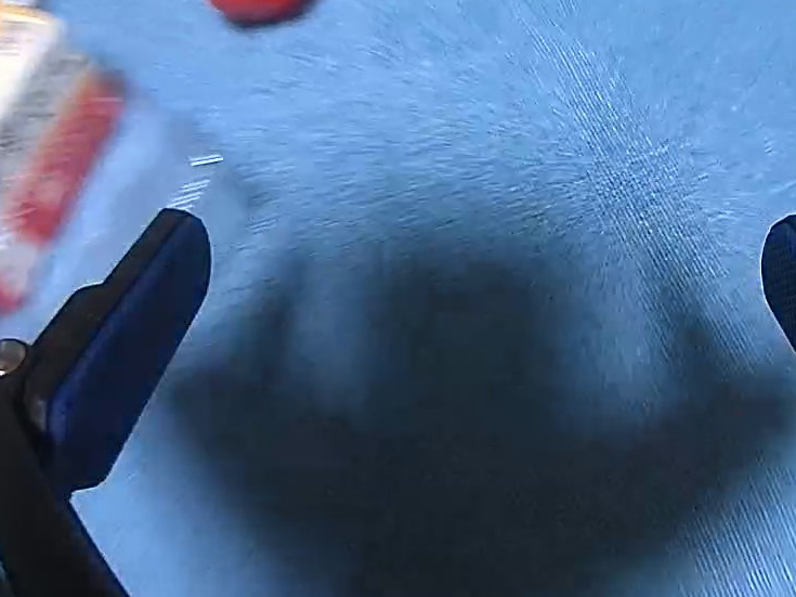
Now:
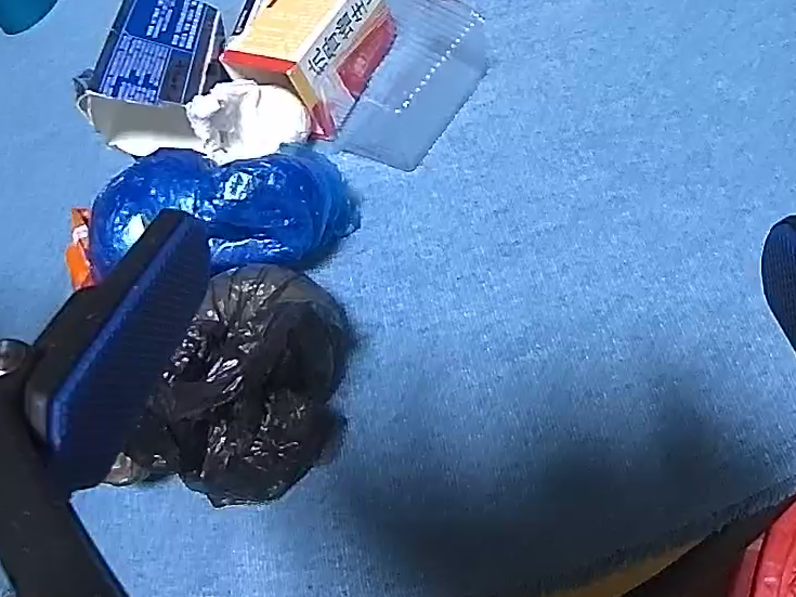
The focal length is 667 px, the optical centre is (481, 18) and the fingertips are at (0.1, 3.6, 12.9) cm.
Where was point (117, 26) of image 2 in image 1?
out of view
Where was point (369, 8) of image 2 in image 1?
[67, 90]
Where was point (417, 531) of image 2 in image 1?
out of view
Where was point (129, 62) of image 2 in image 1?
out of view
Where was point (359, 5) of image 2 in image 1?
[43, 93]
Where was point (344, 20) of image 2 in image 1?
[16, 125]
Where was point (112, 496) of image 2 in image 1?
out of view
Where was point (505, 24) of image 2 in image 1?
[295, 108]
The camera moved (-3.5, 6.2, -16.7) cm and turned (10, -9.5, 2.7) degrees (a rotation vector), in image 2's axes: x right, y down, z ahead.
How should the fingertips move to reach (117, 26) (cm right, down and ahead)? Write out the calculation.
In image 1: out of view, so can't triangulate
Depth ≈ 31.2 cm
Right of the camera ≈ -19.0 cm
Down from the camera ≈ 0.4 cm
Offset = (right, down, depth) - fingertips = (-19.0, 0.4, 31.2) - (0.1, 3.6, 12.9) = (-19.1, -3.2, 18.3) cm
Would closing now pinch that exact spot? no
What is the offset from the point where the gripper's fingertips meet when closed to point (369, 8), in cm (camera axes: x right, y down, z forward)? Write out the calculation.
In image 1: (67, 90)
Lens distortion: large, but it has little effect on this depth
Corrected for the turn = (67, 90) rotated by (-10, 9.5, -2.7) degrees = (202, 217)
Parallax in y = 217 - 8 = 209 px
Pixels from centre = 217 - 18 = 199 px
Depth = (focal length · move down - pixels from centre · move ahead) / parallax = (667 · 6.2 - 199 · (-16.7)) / 209 = (4135.4 - (-3323.3)) / 209 = 7458.7 / 209 = 35.7 cm
Right of the camera = (x - centre x) · depth / focal length = (369 - 481) · 35.7 / 667 = -6.0 cm
Down from the camera = (y - centre y) · depth / focal length = (8 - 18) · 35.7 / 667 = -0.5 cm
Offset = (right, down, depth) - fingertips = (-6.0, -0.5, 35.7) - (0.1, 3.6, 12.9) = (-6.1, -4.1, 22.8) cm
Would closing now pinch that exact spot? no
